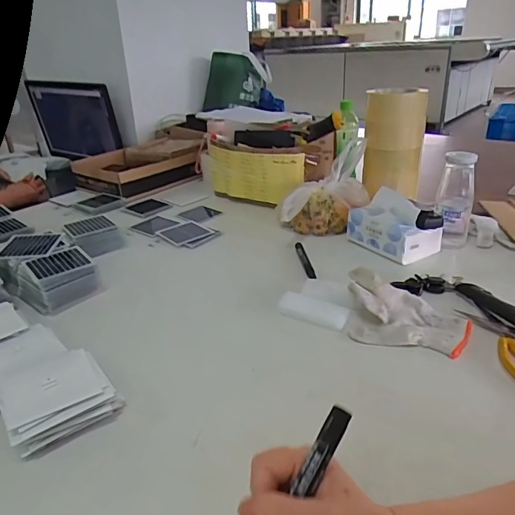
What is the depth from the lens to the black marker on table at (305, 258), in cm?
76.7
